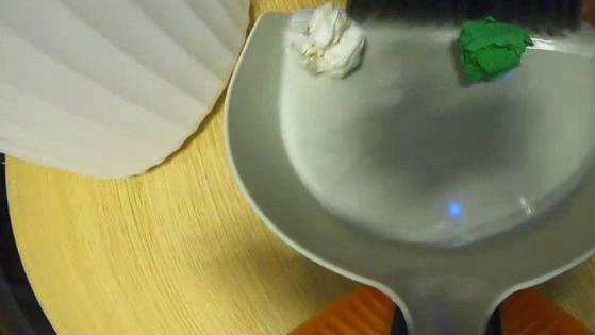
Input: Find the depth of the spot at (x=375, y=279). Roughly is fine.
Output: 116 millimetres
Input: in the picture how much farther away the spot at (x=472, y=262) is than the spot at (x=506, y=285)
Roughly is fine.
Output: 22 millimetres
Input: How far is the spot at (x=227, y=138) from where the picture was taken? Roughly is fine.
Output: 145 millimetres
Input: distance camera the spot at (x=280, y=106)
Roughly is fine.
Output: 176 millimetres
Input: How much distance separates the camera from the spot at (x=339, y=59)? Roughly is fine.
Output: 160 millimetres
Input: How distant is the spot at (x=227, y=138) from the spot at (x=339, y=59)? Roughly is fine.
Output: 70 millimetres
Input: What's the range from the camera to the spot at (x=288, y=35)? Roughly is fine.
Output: 175 millimetres
